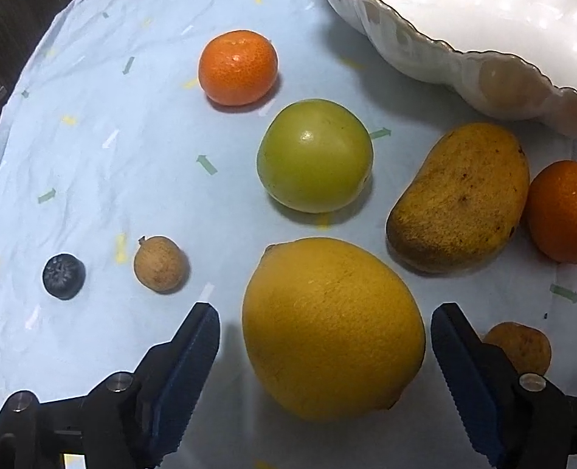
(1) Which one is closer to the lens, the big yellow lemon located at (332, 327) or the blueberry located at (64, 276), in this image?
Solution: the big yellow lemon
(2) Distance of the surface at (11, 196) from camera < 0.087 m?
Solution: no
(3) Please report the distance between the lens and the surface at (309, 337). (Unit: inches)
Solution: around 4 in
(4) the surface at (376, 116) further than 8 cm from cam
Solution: yes
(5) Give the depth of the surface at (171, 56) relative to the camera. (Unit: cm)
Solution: around 23 cm
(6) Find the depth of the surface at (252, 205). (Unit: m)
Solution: around 0.17 m
